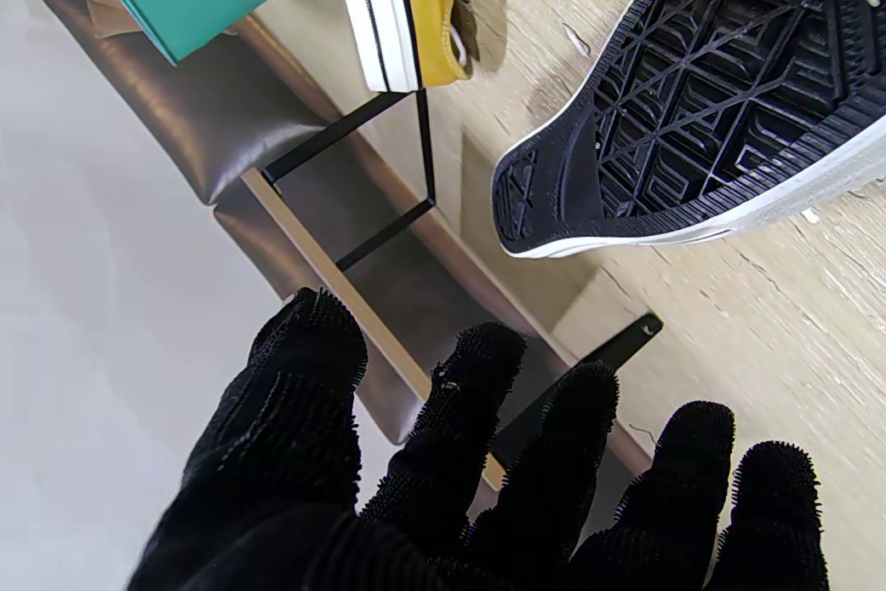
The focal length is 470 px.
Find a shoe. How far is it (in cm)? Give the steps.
Pixel: (413, 57)
Edge pixels: (356, 37), (450, 23)
Span in the image = √((450 − 356)² + (37 − 23)²) = 95 px
True span ≈ 5.2 cm
Distance = focal length × true span ÷ span in the image = 470 × 5.2 ÷ 95 = 25.7 cm
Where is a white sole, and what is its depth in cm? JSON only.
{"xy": [375, 4], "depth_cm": 23.5}
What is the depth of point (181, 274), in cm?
52.5
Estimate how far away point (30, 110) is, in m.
0.517
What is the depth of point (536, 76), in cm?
26.4
